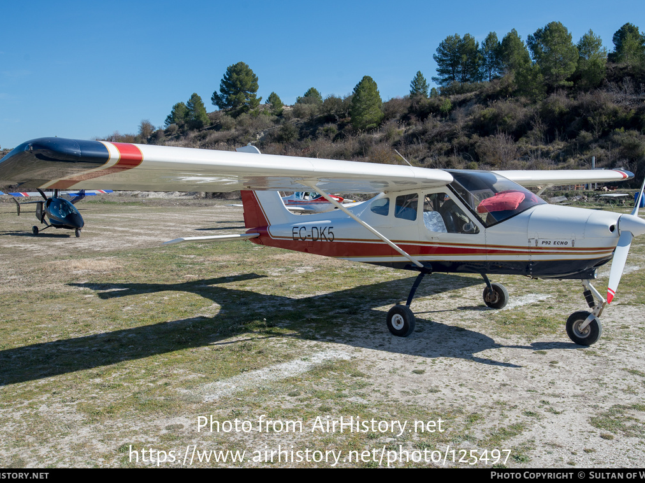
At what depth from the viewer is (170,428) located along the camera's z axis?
12.3 ft

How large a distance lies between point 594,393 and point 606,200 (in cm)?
2152

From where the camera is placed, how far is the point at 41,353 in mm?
5639

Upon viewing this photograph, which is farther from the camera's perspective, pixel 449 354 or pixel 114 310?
pixel 114 310

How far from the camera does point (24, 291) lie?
29.7ft

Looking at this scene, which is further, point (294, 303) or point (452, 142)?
point (452, 142)

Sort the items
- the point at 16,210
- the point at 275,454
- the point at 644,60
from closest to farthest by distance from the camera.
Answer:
1. the point at 275,454
2. the point at 16,210
3. the point at 644,60

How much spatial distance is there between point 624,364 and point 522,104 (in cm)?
4349

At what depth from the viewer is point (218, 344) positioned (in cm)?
590

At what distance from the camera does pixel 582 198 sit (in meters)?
23.5

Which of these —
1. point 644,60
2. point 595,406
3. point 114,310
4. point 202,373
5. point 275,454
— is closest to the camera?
point 275,454

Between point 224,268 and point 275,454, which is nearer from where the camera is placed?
point 275,454

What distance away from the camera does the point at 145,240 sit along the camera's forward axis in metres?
16.2

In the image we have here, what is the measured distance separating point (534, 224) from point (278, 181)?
131 inches

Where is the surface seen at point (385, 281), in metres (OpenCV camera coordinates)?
(1.32, 0.84, 9.62)

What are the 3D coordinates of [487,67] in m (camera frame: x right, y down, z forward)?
(22.11, -23.35, 61.61)

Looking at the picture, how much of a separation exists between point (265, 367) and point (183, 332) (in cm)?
186

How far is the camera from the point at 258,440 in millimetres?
3548

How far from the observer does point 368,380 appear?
467 centimetres

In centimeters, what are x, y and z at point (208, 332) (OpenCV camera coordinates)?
(-160, 127, 640)

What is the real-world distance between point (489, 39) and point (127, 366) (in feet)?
223

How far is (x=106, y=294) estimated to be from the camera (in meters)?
8.64

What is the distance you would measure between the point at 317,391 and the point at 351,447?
1.02m
